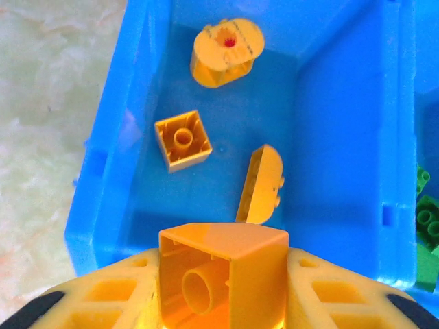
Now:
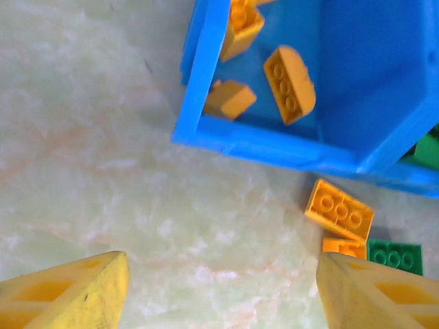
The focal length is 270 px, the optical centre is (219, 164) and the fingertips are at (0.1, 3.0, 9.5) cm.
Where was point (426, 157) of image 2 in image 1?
[423, 274]
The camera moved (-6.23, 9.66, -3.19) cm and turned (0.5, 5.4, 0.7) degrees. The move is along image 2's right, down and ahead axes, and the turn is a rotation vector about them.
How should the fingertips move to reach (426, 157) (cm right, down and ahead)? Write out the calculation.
In image 1: (423, 274)
Lens distortion: small
With the camera's turn undone = (423, 274) rotated by (-0.5, -5.4, -0.7) degrees = (387, 268)
Parallax in y = 268 - 157 = 111 px
Pixels from centre = 268 - 164 = 104 px
Depth = (focal length · move down - pixels from centre · move ahead) / parallax = (270 · 9.66 - 104 · (-3.19)) / 111 = (2608.2 - (-331.76)) / 111 = 2939.96 / 111 = 26.5 cm
Right of the camera ≈ 20.6 cm
Down from the camera ≈ -0.6 cm
From the fingertips = (right, down, depth) - fingertips = (20.6, -0.6, 26.5) - (0.1, 3.0, 9.5) = (20.5, -3.6, 17.0) cm
Between the fingers? no
